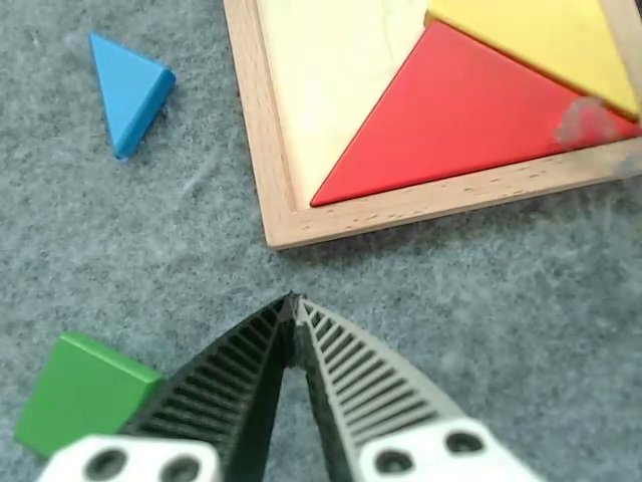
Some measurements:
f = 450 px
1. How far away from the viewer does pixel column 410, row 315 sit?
Pixel column 410, row 315 sits about 13.3 centimetres away.
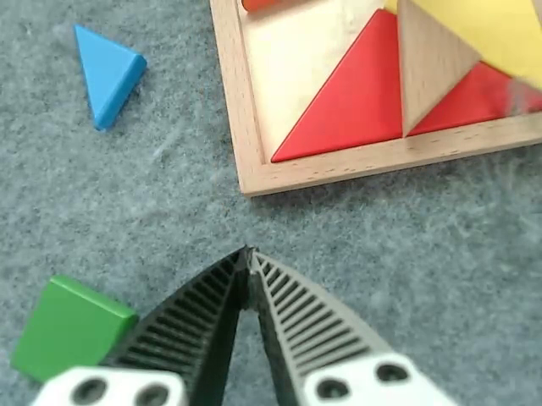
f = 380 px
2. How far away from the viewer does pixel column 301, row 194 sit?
Pixel column 301, row 194 sits about 13.9 centimetres away.
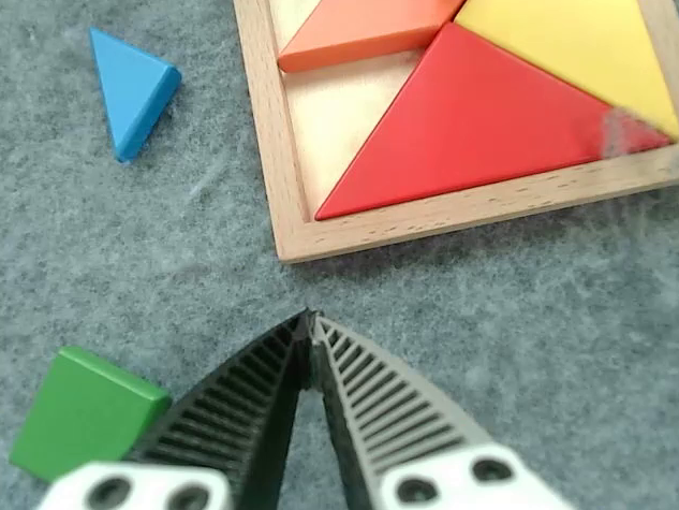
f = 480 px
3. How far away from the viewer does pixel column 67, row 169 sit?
Pixel column 67, row 169 sits about 15.9 centimetres away.
